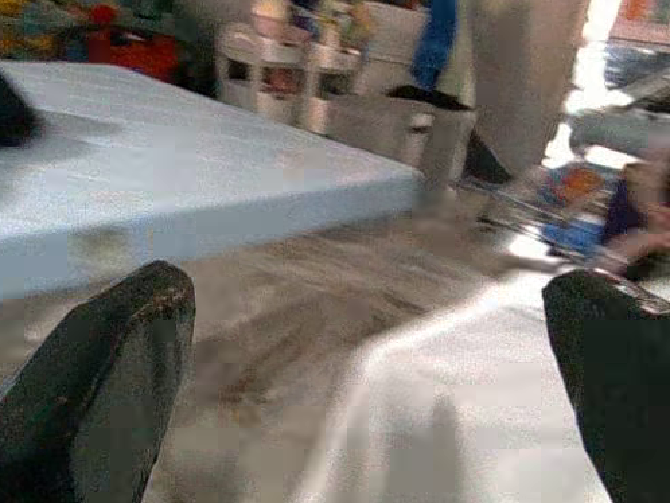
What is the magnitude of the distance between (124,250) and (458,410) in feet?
0.78

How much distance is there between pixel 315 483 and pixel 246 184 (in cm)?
24.7

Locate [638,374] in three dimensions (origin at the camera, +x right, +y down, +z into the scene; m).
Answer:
(0.042, 0.017, 0.075)

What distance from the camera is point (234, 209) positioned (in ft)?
1.39

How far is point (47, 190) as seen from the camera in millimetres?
369

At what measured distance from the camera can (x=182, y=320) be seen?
3.66 inches

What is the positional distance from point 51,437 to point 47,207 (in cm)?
32.8

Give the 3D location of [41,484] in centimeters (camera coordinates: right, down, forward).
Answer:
(-3.0, 2.4, 5.5)

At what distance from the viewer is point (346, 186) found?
0.52 metres

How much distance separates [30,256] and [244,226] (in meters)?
0.16

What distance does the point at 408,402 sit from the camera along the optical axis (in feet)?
0.92

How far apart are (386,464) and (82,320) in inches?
9.52

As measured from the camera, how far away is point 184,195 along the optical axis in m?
0.41

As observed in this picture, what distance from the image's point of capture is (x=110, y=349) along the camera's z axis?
66mm

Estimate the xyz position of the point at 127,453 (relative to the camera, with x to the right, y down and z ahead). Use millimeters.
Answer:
(-28, 27, 72)

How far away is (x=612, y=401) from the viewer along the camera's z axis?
0.268 ft

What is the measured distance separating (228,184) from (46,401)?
0.40 metres

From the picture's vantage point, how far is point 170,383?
0.09 meters
